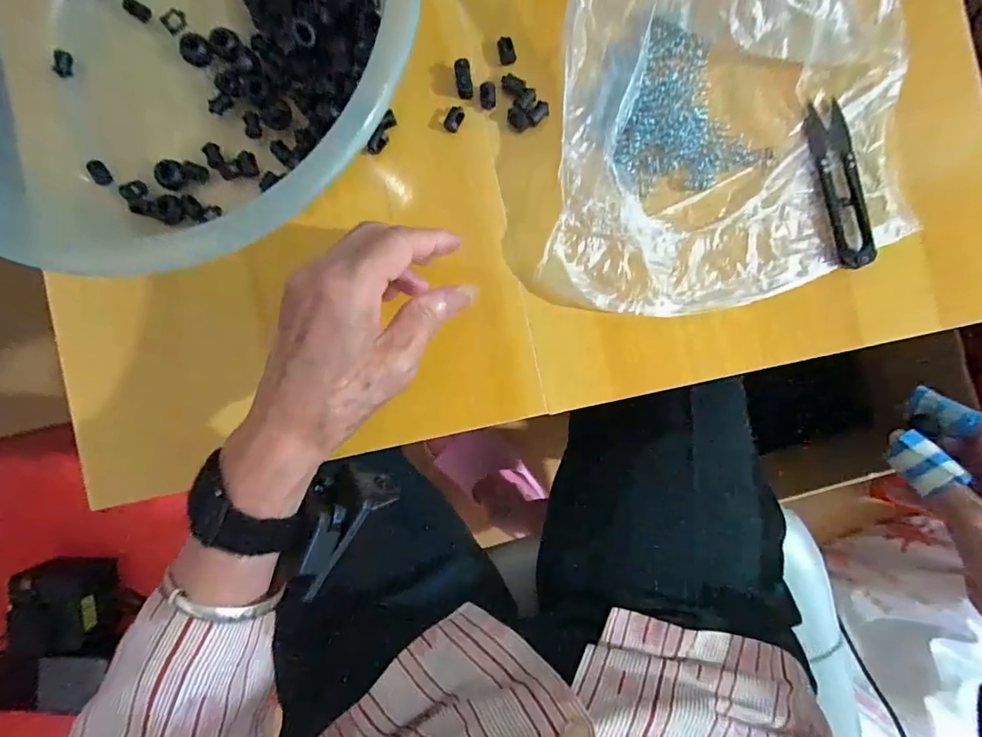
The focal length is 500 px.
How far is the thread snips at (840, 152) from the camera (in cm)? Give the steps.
Endpoints: (811, 102), (856, 269)
Real size ≈ 10.3 cm
Apparent size = sqrt((856 - 811)^2 + (269 - 102)^2) = 173 px
Depth = focal length * real size / apparent size = 500 * 10.3 / 173 = 29.8 cm
